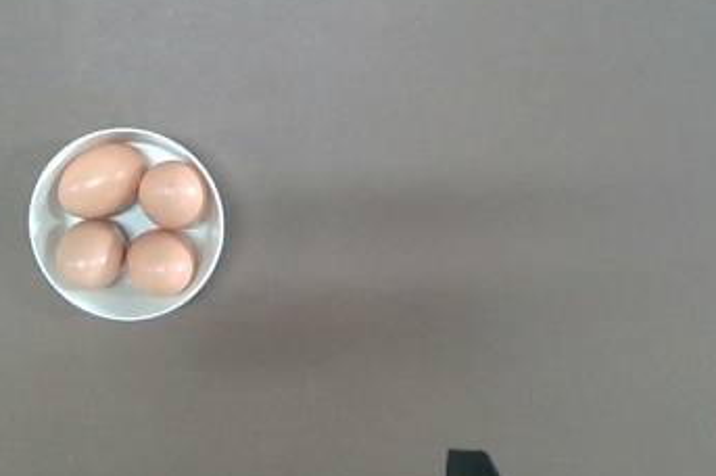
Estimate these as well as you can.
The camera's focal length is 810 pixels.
Input: Comparing the topmost egg with the bowl near (x=124, y=301), which is smaller in real life?
Output: topmost egg
Input: Toward the topmost egg, does the bowl near (x=124, y=301) need to move up or down in the image?
Output: up
Input: Give the horizontal direction the bowl near (x=124, y=301) has to move in to be centred in the image.
Output: right
